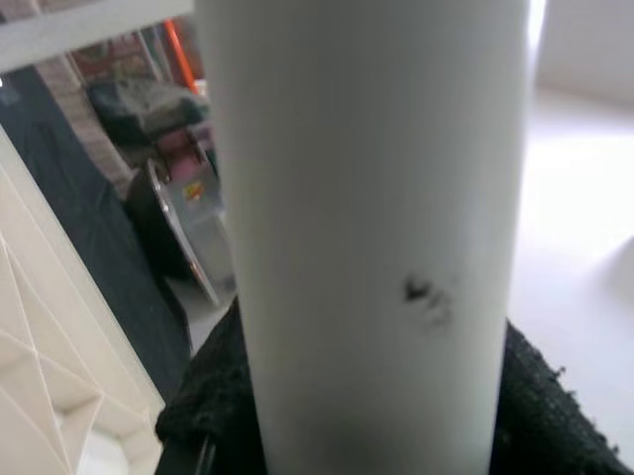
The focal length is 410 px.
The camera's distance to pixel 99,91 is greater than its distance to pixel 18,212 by 22.8 inches.
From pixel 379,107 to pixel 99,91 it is 42.4 inches.
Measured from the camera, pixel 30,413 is 10.0 inches away.
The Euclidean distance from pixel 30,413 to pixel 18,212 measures 7.2 inches.
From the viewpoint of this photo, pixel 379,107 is 1.7 inches away.
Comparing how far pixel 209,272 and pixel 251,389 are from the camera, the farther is pixel 209,272.
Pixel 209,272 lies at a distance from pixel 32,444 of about 27.9 inches.
